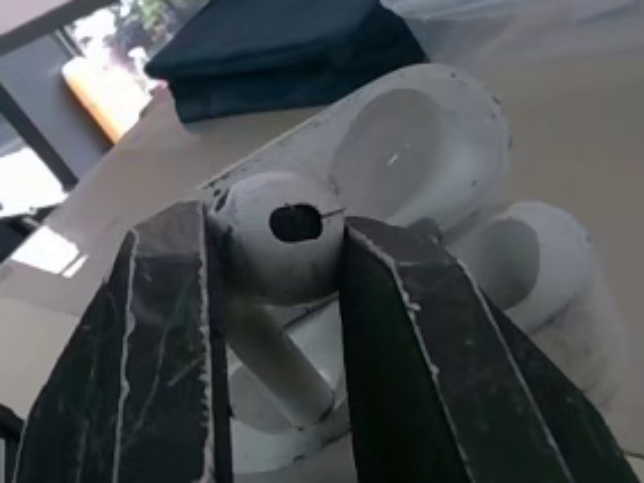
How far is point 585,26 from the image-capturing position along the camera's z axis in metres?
0.463

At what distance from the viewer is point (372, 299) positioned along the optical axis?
0.279 ft

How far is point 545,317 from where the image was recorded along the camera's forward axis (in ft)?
0.336

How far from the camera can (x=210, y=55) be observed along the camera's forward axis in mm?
638

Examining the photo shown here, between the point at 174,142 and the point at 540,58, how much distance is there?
313 mm

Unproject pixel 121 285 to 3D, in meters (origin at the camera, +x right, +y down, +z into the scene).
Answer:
(-0.018, 0.004, 0.079)

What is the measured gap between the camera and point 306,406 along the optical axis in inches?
4.17

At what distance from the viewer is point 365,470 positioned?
3.33 inches

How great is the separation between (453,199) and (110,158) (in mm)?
658

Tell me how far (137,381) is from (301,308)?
0.036 m

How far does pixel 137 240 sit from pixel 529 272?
4.5 cm

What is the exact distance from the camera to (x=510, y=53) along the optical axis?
1.642 feet

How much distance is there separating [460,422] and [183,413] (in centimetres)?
1.9

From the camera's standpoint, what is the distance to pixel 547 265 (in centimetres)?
10.3

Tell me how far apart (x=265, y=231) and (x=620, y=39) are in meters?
0.408

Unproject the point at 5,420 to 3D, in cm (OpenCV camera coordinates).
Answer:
(-6.5, 3.7, 18.1)

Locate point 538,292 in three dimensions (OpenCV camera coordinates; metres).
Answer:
(0.023, 0.005, 0.103)

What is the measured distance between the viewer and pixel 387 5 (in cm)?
51.3
